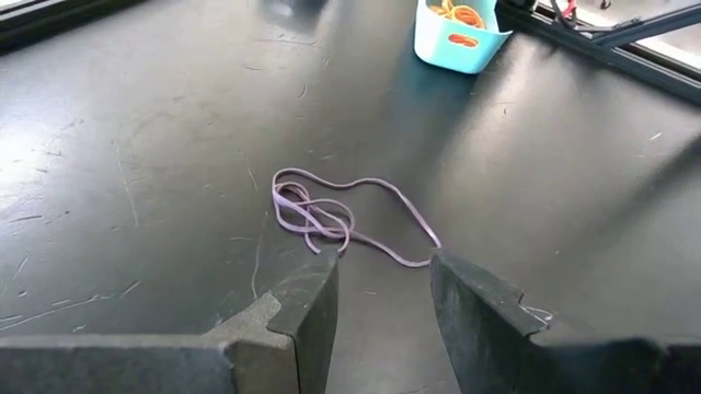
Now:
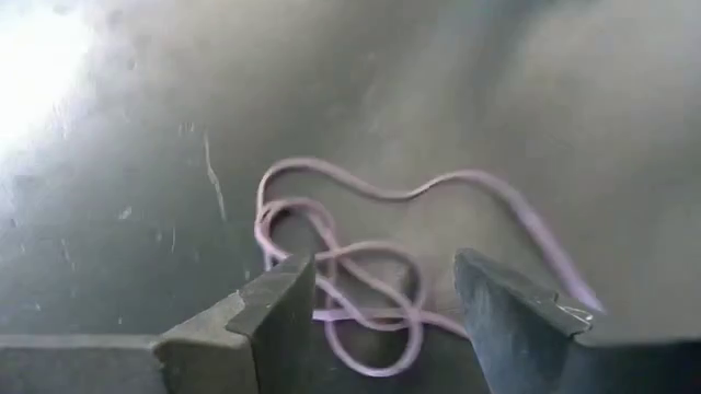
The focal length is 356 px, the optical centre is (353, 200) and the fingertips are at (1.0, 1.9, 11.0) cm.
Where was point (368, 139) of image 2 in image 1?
[324, 162]
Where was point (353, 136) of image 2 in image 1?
[317, 160]
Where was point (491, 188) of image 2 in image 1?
[386, 186]
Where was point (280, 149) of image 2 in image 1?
[283, 163]
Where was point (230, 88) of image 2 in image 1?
[259, 137]
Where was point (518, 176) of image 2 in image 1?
[399, 182]
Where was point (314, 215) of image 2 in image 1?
[299, 188]
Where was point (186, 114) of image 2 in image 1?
[237, 146]
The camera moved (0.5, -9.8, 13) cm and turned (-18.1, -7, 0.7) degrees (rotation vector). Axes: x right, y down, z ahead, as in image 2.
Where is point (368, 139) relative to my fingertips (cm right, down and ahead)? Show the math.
In image 1: (324, 162)
Lens distortion: small
Without the rotation = (324, 162) rotated by (18.1, 7, -0.7) degrees = (366, 40)
Parallax in y = 40 - 139 = -99 px
Pixels from centre = 40 - 200 = -160 px
Depth = (focal length * move down - pixels from centre * move ahead) / parallax = (356 * (-9.8) - (-160) * 13) / (-99) = (-3488.8 - (-2080)) / (-99) = -1408.8 / (-99) = 14.2 cm
Right of the camera = (x - centre x) * depth / focal length = (368 - 353) * 14.2 / 356 = 0.6 cm
Down from the camera = (y - centre y) * depth / focal length = (139 - 200) * 14.2 / 356 = -2.4 cm
From the fingertips = (right, down, depth) - fingertips = (0.6, -2.4, 14.2) - (1.0, 1.9, 11.0) = (-0.4, -4.3, 3.2) cm
If I closed now, would that point be between the fingertips? no
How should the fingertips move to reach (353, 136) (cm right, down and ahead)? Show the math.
In image 1: (317, 160)
Lens distortion: small
Without the rotation = (317, 160) rotated by (18.1, 7, -0.7) degrees = (358, 38)
Parallax in y = 38 - 136 = -98 px
Pixels from centre = 38 - 200 = -162 px
Depth = (focal length * move down - pixels from centre * move ahead) / parallax = (356 * (-9.8) - (-162) * 13) / (-98) = (-3488.8 - (-2106)) / (-98) = -1382.8 / (-98) = 14.1 cm
Right of the camera = (x - centre x) * depth / focal length = (353 - 353) * 14.1 / 356 = 0.0 cm
Down from the camera = (y - centre y) * depth / focal length = (136 - 200) * 14.1 / 356 = -2.5 cm
From the fingertips = (right, down, depth) - fingertips = (0.0, -2.5, 14.1) - (1.0, 1.9, 11.0) = (-1.0, -4.4, 3.1) cm
If I closed now, would that point be between the fingertips? no
